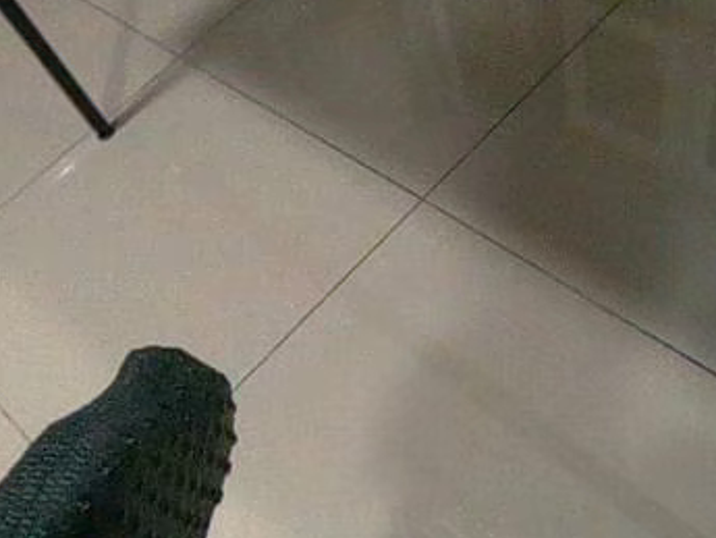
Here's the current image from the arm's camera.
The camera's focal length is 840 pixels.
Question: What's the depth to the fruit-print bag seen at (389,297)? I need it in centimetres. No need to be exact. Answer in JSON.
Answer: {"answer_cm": null}

Question: Is a tiled floor in the frame? Answer in JSON.
Answer: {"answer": true}

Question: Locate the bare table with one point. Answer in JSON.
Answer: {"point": null}

Question: What's the range from the camera to pixel (61,152)? I need it in centimetres. No need to be exact. Answer in JSON.
Answer: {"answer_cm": 132}

